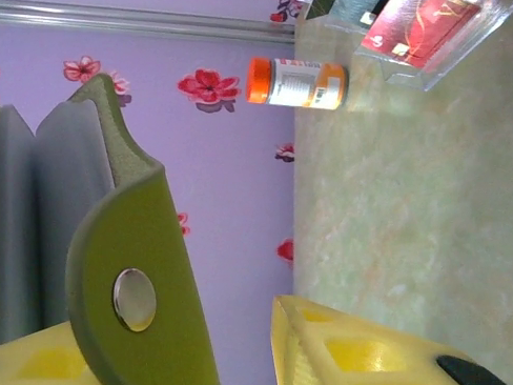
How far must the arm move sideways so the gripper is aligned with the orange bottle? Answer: Right: 8.6 centimeters
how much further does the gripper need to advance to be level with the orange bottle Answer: 37.7 centimeters
